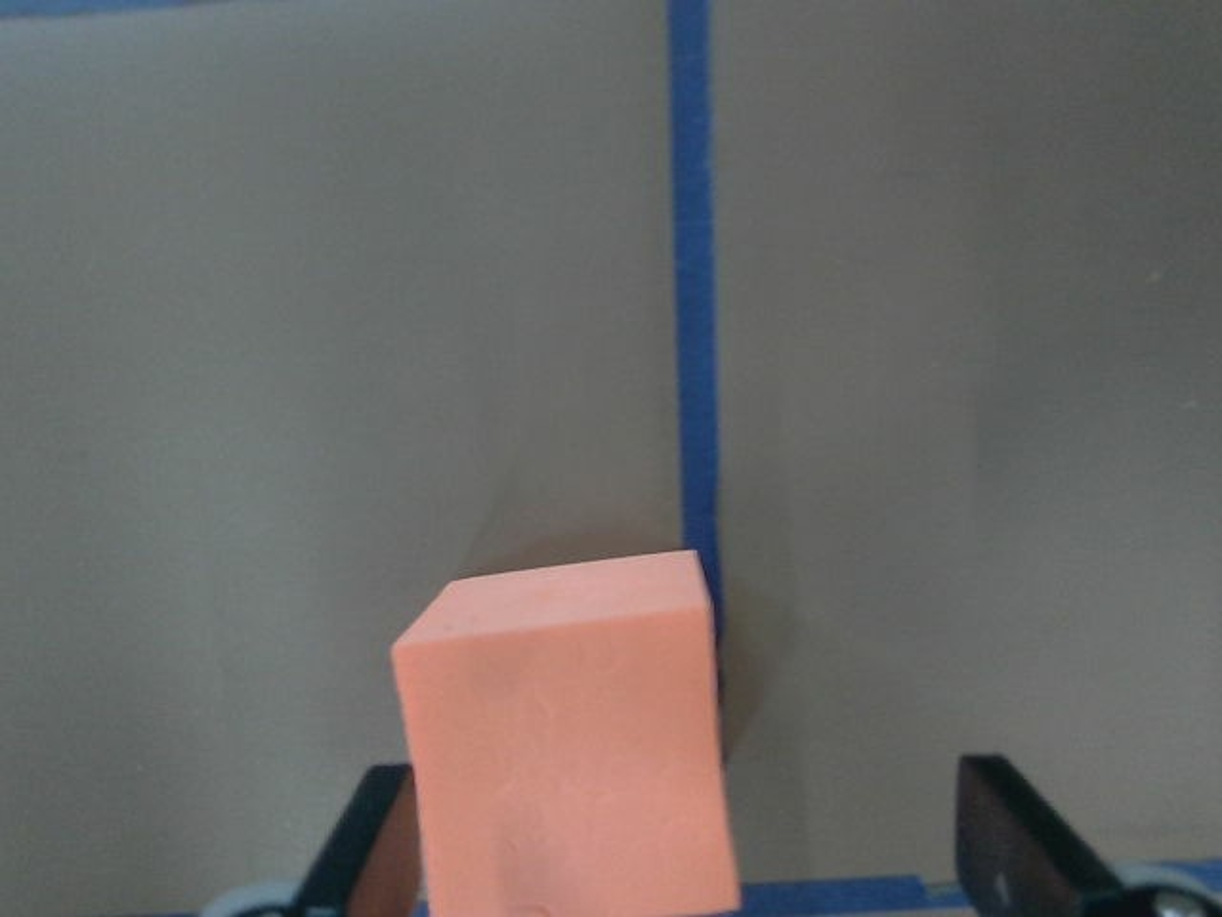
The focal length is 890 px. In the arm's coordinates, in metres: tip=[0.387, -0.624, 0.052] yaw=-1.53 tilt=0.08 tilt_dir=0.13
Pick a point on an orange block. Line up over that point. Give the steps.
Orange block: at (558, 686)
Where the gripper would land: (680, 773)
Gap right in the image ~ -0.021 m
Gap up in the image ~ 0.017 m
Image right, in the arm's axes = (cos(yaw), sin(yaw)) = (cos(-1.53), sin(-1.53)) = (0.041, -0.999)
Image up, in the arm's axes = (-sin(yaw), cos(yaw)) = (0.999, 0.041)
Move = gap right * image right + gap up * image up = -0.021 * (0.041, -0.999) + 0.017 * (0.999, 0.041) = (0.016, 0.022) m
Target = tip + move = (0.387, -0.624) + (0.016, 0.022) = (0.403, -0.602) m
Distance to move = sqrt(0.016**2 + 0.022**2) = 0.027 m
Lined up before the move (within 0.02 m)? 0.027 >= 0.02, so no
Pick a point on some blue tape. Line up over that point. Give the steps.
Blue tape: at (701, 306)
Where the gripper would land: (680, 773)
Gap right in the image ~ 0.010 m
Gap up in the image ~ 0.094 m
Image right, in the arm's axes = (cos(yaw), sin(yaw)) = (cos(-1.53), sin(-1.53)) = (0.041, -0.999)
Image up, in the arm's axes = (-sin(yaw), cos(yaw)) = (0.999, 0.041)
Move = gap right * image right + gap up * image up = 0.010 * (0.041, -0.999) + 0.094 * (0.999, 0.041) = (0.094, -0.006) m
Target = tip + move = (0.387, -0.624) + (0.094, -0.006) = (0.481, -0.630) m
Distance to move = sqrt(0.094**2 + (-0.006)**2) = 0.094 m
Lined up before the move (within 0.02 m)? 0.094 >= 0.02, so no
